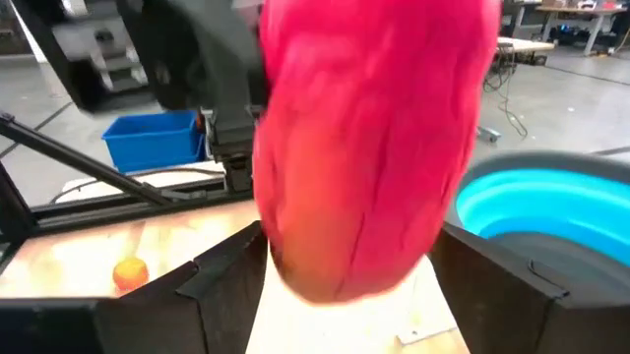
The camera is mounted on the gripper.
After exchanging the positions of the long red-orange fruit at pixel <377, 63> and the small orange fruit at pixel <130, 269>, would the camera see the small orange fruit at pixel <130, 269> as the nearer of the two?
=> yes
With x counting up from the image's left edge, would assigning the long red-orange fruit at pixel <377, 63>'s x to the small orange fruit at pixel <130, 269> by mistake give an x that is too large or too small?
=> too large
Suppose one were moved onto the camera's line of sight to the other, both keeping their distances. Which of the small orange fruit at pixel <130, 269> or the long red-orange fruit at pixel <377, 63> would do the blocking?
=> the long red-orange fruit
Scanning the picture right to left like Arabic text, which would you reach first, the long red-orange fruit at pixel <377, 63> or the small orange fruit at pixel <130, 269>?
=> the long red-orange fruit
